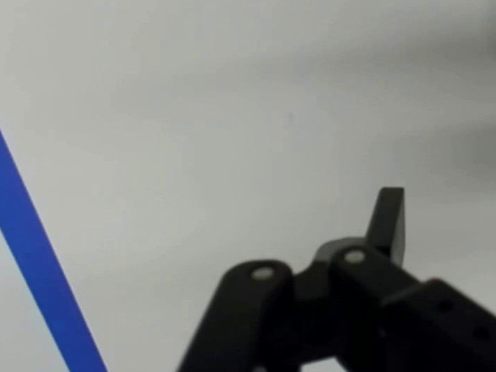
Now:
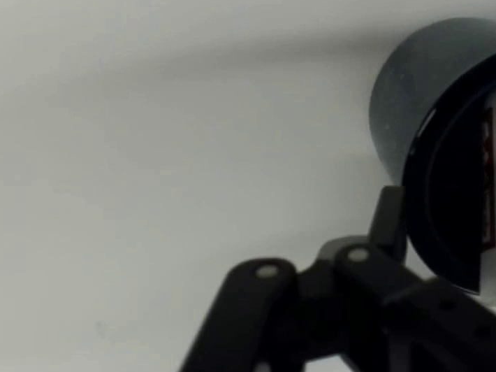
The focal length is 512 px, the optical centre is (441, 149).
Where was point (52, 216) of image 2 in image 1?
[274, 21]
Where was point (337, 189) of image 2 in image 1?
[477, 29]
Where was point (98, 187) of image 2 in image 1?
[307, 1]
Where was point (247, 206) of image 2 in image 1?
[408, 34]
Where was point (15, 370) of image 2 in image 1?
[231, 144]
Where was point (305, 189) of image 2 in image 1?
[453, 25]
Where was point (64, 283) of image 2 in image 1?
[274, 78]
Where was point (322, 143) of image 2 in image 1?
out of view
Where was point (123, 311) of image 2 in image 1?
[309, 109]
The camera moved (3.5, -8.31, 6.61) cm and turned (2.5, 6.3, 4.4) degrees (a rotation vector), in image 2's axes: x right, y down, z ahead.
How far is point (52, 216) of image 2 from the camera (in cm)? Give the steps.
In image 1: (274, 21)
Lens distortion: small
Without the rotation = (274, 21) rotated by (-2.5, -6.3, -4.4) degrees = (202, 55)
Parallax in y = 55 − 216 = -161 px
Pixels from centre = 55 − 149 = -94 px
Depth = (focal length × move down − pixels from centre × move ahead) ÷ parallax = (512 × (-8.31) − (-94) × 6.61) ÷ (-161) = (-4254.72 − (-621.34)) ÷ (-161) = -3633.38 ÷ (-161) = 22.6 cm
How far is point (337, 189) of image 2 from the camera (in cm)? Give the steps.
In image 1: (477, 29)
Lens distortion: small
Without the rotation = (477, 29) rotated by (-2.5, -6.3, -4.4) degrees = (412, 52)
Parallax in y = 52 − 189 = -137 px
Pixels from centre = 52 − 149 = -97 px
Depth = (focal length × move down − pixels from centre × move ahead) ÷ parallax = (512 × (-8.31) − (-97) × 6.61) ÷ (-137) = (-4254.72 − (-641.17)) ÷ (-137) = -3613.55 ÷ (-137) = 26.4 cm
